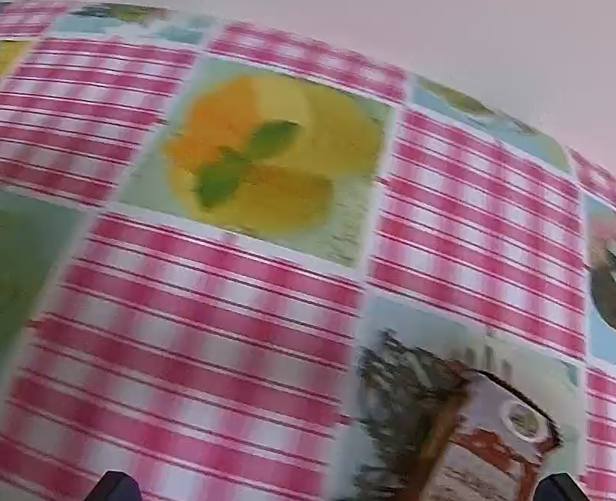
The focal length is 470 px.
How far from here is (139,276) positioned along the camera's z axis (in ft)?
0.60

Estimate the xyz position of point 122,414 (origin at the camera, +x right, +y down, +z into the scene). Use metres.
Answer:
(-0.067, 0.055, 0.149)

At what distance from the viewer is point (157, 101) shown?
24.0cm

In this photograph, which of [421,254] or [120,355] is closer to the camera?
[120,355]

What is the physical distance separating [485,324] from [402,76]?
0.17m

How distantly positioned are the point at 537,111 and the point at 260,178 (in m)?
0.20

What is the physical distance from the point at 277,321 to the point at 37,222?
12.0 centimetres

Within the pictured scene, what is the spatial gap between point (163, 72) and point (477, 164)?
18.9 cm

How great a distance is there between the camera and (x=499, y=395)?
15.6cm

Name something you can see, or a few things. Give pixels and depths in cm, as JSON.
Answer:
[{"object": "brown packet", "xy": [469, 483], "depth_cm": 13.4}]

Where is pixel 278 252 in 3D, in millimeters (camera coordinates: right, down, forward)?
(-13, 1, 201)

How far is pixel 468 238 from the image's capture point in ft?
0.74

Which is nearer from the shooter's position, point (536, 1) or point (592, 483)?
point (592, 483)

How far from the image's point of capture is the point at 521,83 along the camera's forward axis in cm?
27.8

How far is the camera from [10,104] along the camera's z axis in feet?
0.75

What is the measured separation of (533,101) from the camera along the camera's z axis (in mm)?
284

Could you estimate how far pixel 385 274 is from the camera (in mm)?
205

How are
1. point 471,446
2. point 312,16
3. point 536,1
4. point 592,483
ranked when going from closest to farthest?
point 471,446 → point 592,483 → point 536,1 → point 312,16
